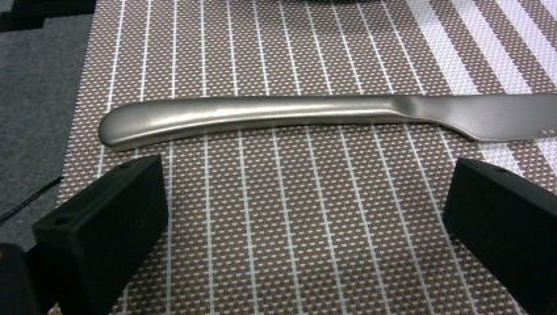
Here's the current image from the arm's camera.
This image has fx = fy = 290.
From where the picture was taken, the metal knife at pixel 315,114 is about 10.8 cm away.
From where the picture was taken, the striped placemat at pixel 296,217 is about 9.7 cm away.
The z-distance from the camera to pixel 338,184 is 10.2 cm.
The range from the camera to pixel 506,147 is 10.8 cm.
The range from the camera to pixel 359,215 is 9.7 cm.
